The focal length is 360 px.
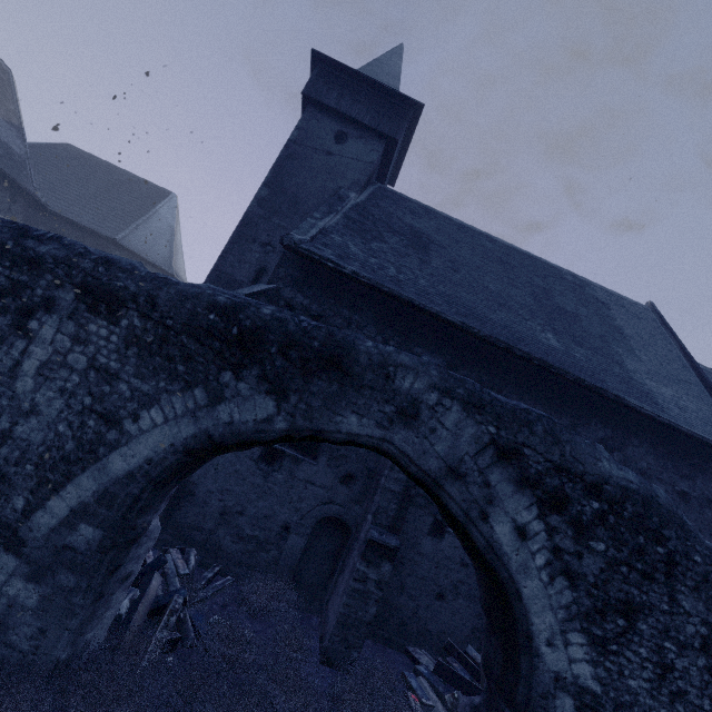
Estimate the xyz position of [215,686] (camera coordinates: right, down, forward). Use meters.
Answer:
(-1.77, 4.17, 4.48)

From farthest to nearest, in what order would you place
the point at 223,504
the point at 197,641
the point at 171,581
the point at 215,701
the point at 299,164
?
the point at 299,164, the point at 223,504, the point at 171,581, the point at 197,641, the point at 215,701

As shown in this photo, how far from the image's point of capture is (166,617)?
480cm

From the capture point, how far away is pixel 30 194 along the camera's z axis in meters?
13.8

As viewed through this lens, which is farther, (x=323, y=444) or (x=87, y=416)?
(x=323, y=444)

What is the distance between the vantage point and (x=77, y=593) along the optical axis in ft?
12.1

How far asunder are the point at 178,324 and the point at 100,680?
379 centimetres

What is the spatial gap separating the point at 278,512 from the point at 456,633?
4692 mm

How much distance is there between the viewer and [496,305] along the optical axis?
10.4 metres

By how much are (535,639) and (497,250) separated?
41.2ft

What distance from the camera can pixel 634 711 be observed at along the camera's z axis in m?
3.63

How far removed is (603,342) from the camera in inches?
438

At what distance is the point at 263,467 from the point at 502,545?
5451 millimetres

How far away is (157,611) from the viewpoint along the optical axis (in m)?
5.14

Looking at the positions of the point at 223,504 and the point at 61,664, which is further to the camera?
the point at 223,504

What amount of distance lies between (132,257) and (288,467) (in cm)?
1508

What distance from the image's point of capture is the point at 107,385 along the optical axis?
4.14 meters

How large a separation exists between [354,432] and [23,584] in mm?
3747

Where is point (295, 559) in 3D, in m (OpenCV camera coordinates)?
(-1.30, 4.36, 7.65)

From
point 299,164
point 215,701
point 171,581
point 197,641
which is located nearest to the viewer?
point 215,701

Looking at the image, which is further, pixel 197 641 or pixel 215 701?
pixel 197 641

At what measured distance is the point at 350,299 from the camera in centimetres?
890

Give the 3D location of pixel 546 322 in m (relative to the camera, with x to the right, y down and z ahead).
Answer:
(5.75, -1.02, 10.73)
